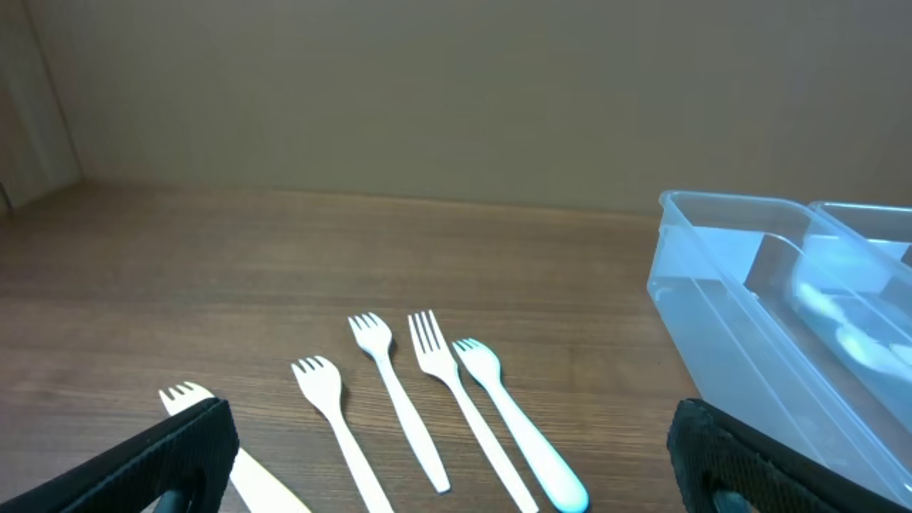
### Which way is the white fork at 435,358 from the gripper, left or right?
left

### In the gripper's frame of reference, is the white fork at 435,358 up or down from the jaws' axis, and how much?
152 millimetres down

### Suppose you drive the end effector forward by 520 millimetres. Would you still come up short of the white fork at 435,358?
no

